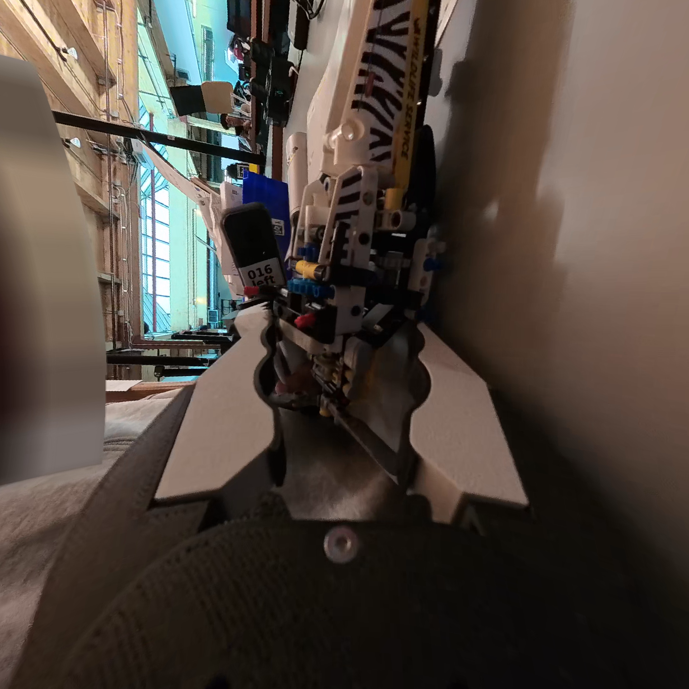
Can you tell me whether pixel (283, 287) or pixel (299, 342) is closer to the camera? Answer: Pretty sure it's pixel (299, 342).
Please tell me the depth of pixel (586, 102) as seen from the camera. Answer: The camera is 8.1 centimetres from pixel (586, 102).
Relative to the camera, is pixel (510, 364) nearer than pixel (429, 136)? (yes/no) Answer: yes
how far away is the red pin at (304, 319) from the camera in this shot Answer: I'd say 12.8 centimetres.
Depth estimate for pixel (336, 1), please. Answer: Somewhere near 31.8 centimetres.
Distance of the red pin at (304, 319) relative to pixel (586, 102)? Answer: They're about 11.3 centimetres apart.
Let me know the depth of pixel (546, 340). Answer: Its depth is about 9.1 centimetres.
